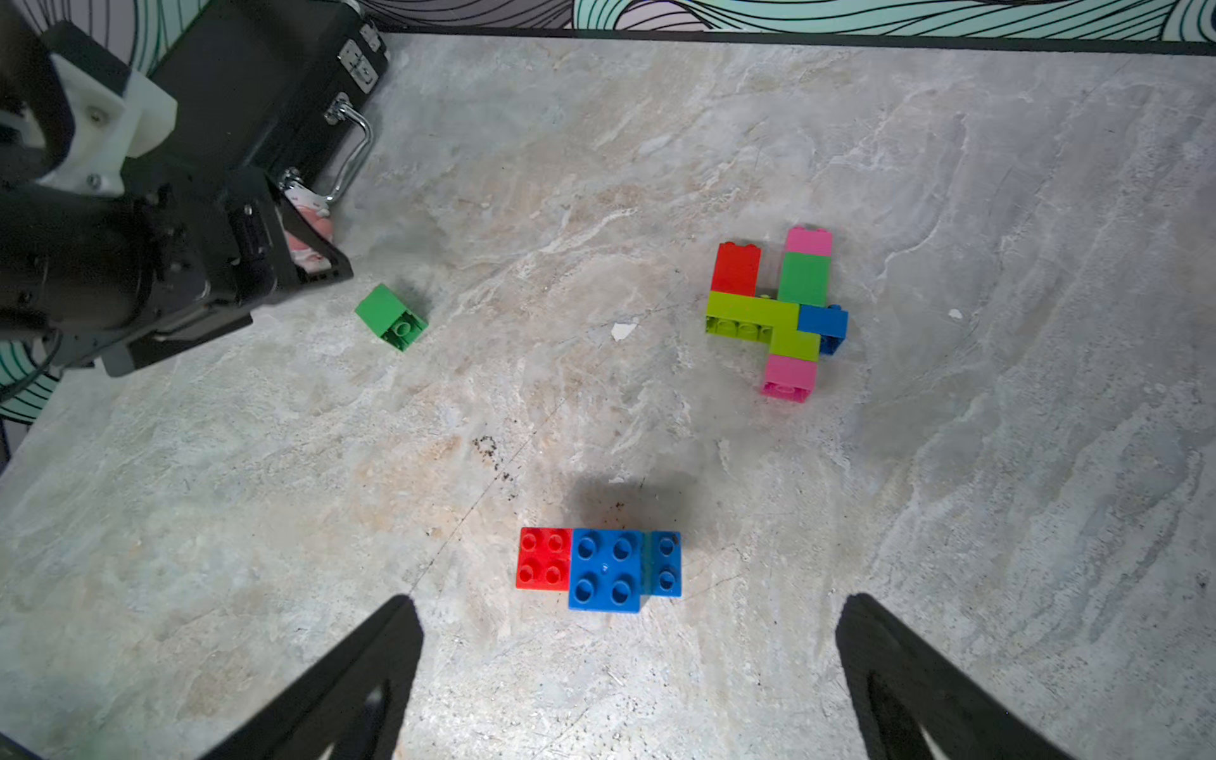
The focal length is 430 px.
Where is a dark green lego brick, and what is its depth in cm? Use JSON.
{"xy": [804, 270], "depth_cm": 32.1}
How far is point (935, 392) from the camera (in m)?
0.31
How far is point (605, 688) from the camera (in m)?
0.28
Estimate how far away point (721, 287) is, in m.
0.33
